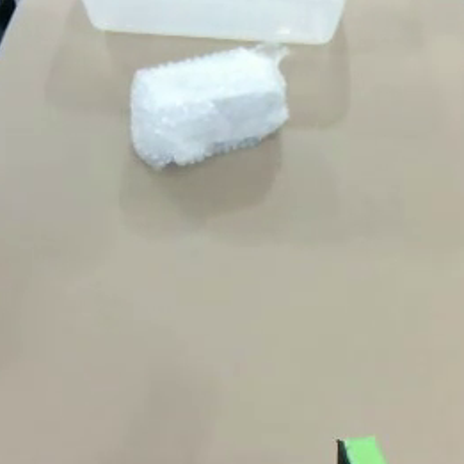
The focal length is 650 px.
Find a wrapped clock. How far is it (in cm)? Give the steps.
Position in the image: (205, 112)
Edge pixels: (129, 124), (285, 90)
Span in pixels = √((285 - 129)² + (124 - 90)²) = 160 px
Physical span ≈ 15.4 cm
Depth = focal length × physical span / span in pixels = 650 × 15.4 / 160 = 62.6 cm
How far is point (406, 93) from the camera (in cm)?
67.2
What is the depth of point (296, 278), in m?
0.572
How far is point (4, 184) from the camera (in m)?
0.642
